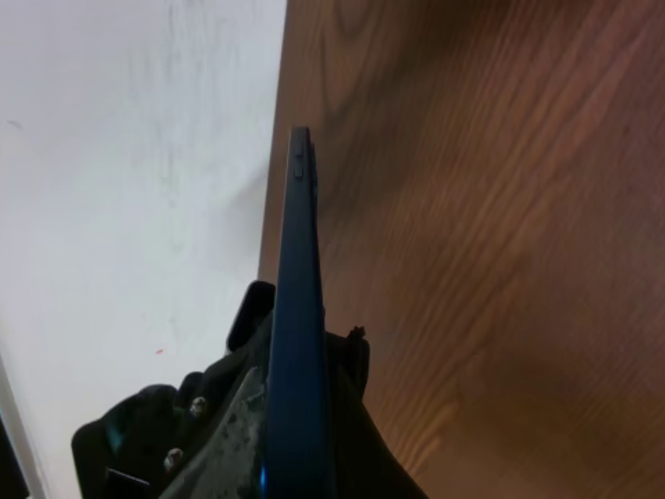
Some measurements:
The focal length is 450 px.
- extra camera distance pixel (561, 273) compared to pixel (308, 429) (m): 0.296
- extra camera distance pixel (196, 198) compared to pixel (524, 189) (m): 0.187
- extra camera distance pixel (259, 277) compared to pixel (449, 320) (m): 0.246
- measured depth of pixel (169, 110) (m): 0.474
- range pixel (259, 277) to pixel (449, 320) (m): 0.339
